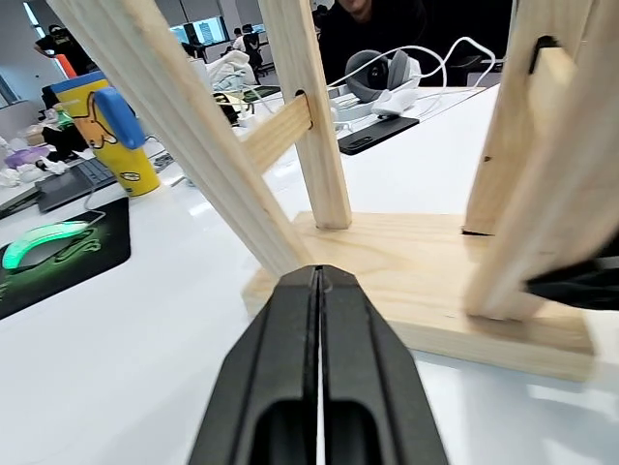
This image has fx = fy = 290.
Quick one: depth of the crossbar at <276, 136>? Answer in cm. Just the number.
18.0

Depth to point <73, 434>, please. Answer in cm. Just the number.
21.3

In the actual world, point <441, 308> is how far from the crossbar at <276, 136>? Answer in cm. Just the number.
15.4

